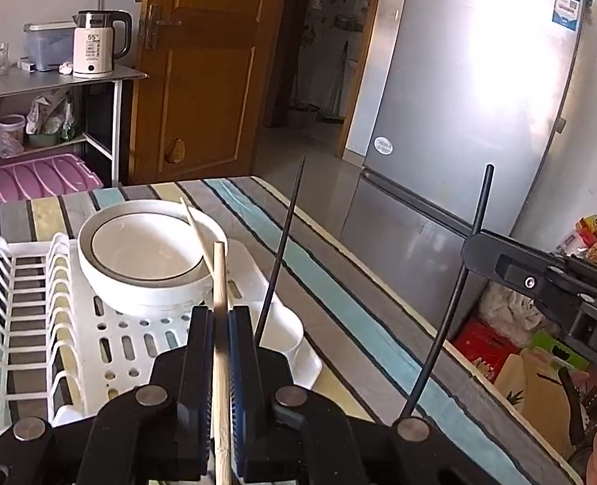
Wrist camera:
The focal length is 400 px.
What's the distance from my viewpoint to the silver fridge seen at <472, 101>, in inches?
35.2in

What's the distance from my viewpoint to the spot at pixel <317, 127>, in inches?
145.8in

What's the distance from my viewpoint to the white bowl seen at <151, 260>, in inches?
16.0in

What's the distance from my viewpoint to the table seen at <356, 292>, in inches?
20.9in

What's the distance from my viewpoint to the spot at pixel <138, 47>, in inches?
51.0in

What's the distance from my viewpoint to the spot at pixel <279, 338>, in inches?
14.1in

